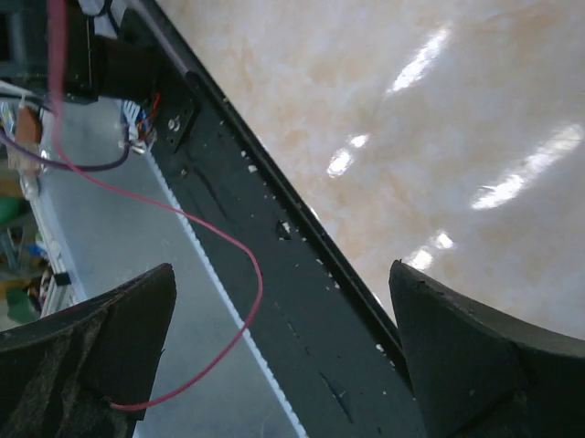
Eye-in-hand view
Input: Say the depth of the point at 376,356. Round it.
Output: Around 0.26 m.
Input: Tell me which of the point at 249,55 and the point at 531,349 is more distant from the lens.
Output: The more distant is the point at 249,55.
Input: For the log: distance between the point at 179,15 and the point at 376,356? Round it.
Output: It comes to 0.39 m.
Input: Say the depth of the point at 213,389. Round it.
Output: The depth is 0.40 m.
Input: Find the real distance, not the image one, between the point at 6,184 and the point at 249,55. Round it.
Output: I'd say 2.52 m.
